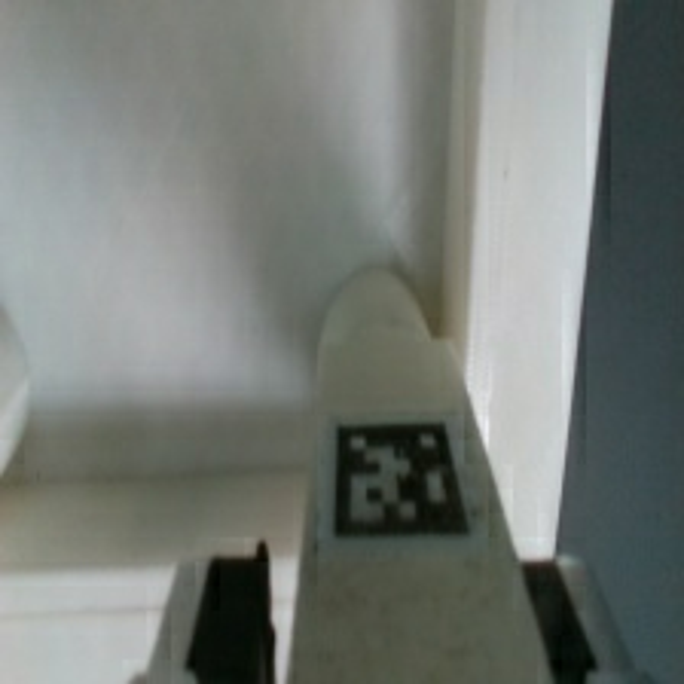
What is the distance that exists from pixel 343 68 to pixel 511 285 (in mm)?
53

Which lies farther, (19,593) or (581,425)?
(581,425)

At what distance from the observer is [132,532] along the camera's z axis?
131 millimetres

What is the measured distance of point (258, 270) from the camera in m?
0.135

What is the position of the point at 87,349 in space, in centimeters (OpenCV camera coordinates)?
(-7.4, 0.2, 13.7)

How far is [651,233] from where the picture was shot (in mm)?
142

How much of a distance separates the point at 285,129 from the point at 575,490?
112 millimetres

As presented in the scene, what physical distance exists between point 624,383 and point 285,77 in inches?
4.55

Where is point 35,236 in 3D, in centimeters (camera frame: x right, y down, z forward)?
(-8.4, -1.5, 13.0)

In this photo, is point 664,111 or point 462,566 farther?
point 664,111

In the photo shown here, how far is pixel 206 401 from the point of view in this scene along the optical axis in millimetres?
142

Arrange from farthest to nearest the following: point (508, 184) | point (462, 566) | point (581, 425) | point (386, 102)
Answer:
point (581, 425)
point (386, 102)
point (508, 184)
point (462, 566)

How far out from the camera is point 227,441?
14.5 cm

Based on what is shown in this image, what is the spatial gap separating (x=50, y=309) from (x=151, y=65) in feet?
0.160

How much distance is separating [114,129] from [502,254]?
0.099 metres

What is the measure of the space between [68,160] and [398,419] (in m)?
0.099

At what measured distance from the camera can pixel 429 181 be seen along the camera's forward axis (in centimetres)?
13.3

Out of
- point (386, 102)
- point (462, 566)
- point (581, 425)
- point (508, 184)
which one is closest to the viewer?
point (462, 566)

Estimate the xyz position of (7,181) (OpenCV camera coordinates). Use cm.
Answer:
(-8.9, -2.3, 12.7)

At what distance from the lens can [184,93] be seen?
0.411ft

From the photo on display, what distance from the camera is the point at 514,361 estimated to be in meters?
0.115

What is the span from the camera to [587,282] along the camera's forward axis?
5.66 inches

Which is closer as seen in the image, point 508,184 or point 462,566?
point 462,566
